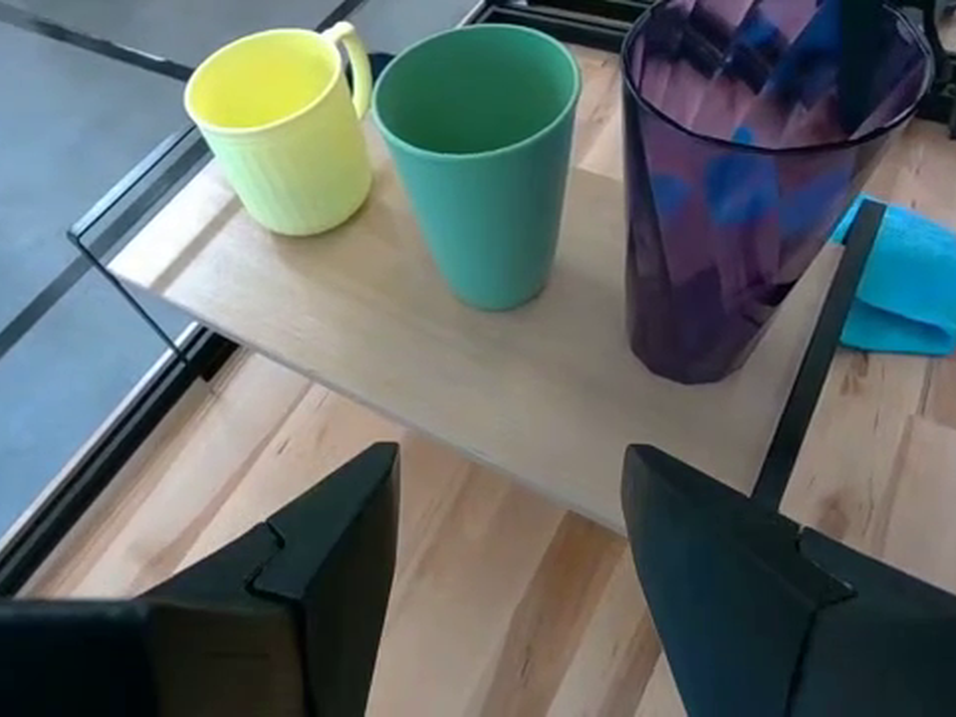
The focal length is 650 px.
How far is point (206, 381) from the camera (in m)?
0.537
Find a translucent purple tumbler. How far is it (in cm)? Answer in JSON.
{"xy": [749, 200], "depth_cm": 20.2}
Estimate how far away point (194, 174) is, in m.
0.470
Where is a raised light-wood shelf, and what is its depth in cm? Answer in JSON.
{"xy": [419, 379], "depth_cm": 34.1}
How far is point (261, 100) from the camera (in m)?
0.379
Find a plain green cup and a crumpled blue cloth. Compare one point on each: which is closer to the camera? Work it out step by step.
Plain green cup: at (480, 170), depth ≈ 24.9 cm
Crumpled blue cloth: at (909, 279), depth ≈ 46.5 cm
Comparison: 24.9 < 46.5
Closer: plain green cup
